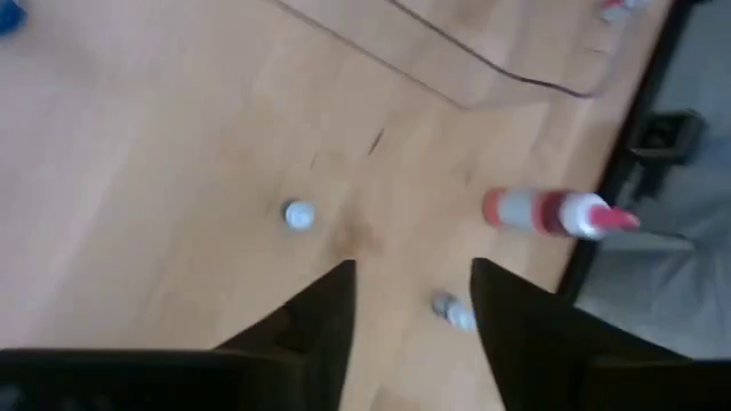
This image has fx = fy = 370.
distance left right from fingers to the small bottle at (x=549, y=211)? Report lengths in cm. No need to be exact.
Right 11 cm.
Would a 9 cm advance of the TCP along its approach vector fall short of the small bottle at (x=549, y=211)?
Yes.
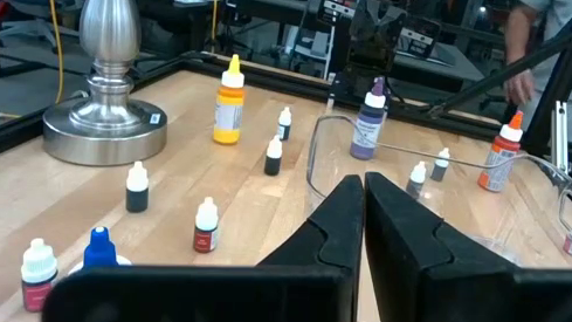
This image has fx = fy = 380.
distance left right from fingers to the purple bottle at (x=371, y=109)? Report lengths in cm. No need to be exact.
Right 5 cm.
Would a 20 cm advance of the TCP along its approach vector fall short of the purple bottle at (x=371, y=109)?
Yes.
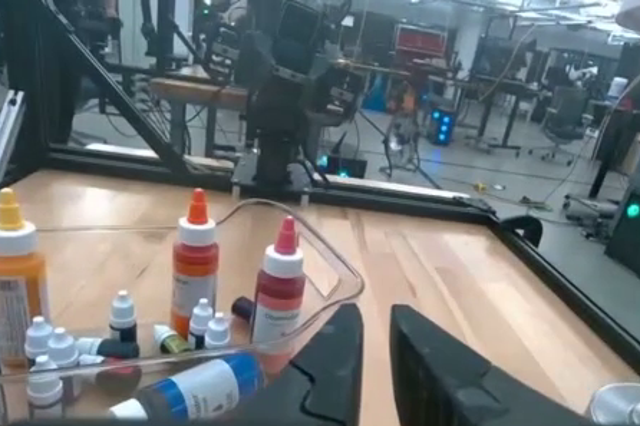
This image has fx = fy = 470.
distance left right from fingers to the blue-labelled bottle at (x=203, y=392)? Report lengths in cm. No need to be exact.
Left 9 cm.
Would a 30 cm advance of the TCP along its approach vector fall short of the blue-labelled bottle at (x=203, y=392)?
No.
